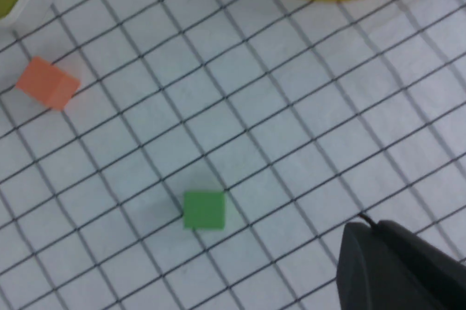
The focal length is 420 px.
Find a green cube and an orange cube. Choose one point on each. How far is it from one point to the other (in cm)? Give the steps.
Green cube: at (203, 202), depth: about 36.1 cm
Orange cube: at (45, 82), depth: about 38.4 cm
Gap across the image: about 18.1 cm
Depth gap = 38.4 - 36.1 = 2.3 cm
Distance = sqrt(gap across the image^2 + depth gap^2) = sqrt(18.1^2 + 2.3^2) = 18.2 cm
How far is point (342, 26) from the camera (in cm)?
41.0
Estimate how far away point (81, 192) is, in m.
0.41
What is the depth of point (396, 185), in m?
0.39
